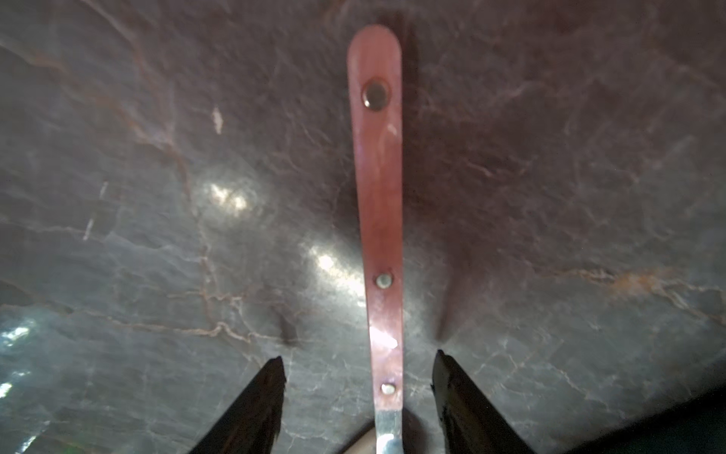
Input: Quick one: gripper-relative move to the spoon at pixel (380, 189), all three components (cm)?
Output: 0.5 centimetres right, 6.6 centimetres up, 0.1 centimetres forward
